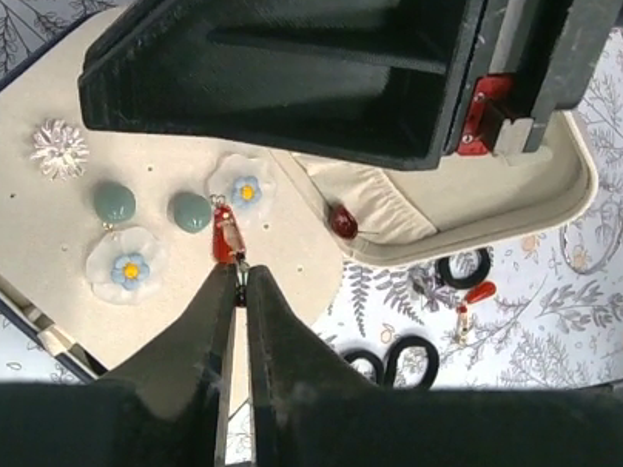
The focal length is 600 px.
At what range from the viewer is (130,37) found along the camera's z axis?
0.394ft

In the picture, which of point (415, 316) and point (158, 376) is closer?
point (158, 376)

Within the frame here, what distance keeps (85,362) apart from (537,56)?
178 mm

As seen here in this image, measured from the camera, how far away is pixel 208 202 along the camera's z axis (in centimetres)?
22.7

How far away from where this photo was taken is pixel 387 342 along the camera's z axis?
1.124 ft

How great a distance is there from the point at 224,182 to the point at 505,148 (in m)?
0.12

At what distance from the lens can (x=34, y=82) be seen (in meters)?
0.19

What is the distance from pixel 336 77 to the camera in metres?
0.14

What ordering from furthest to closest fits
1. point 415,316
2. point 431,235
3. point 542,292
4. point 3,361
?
point 542,292 > point 415,316 > point 431,235 > point 3,361

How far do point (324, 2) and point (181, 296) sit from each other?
0.14 m

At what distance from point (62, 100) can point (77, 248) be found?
5.1 cm

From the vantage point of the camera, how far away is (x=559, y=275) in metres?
0.42

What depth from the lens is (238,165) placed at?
231 mm

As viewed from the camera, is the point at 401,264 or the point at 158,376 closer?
the point at 158,376

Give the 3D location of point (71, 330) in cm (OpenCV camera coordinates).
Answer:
(-8.5, 3.5, 20.7)

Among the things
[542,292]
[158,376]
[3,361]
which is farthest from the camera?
[542,292]

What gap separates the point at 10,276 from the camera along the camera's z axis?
7.58 inches

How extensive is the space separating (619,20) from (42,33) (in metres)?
0.19

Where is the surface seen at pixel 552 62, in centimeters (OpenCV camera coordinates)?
(4.6, -3.3, 11.7)

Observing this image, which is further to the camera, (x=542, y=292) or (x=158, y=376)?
(x=542, y=292)

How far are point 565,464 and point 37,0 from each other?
9.30 inches

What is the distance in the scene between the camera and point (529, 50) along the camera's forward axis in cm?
12.1

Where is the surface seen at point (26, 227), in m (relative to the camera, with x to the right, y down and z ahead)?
(-0.096, -0.002, 0.193)
